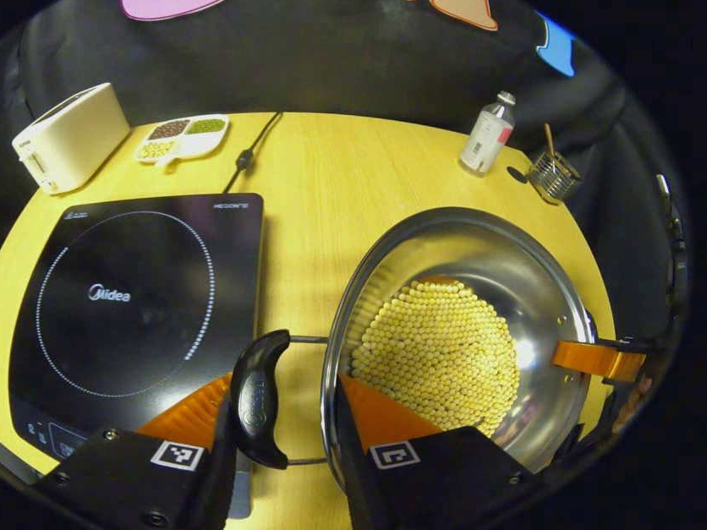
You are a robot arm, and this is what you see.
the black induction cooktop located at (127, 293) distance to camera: 158 mm
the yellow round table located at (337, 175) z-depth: 354 mm
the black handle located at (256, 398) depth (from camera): 96 mm
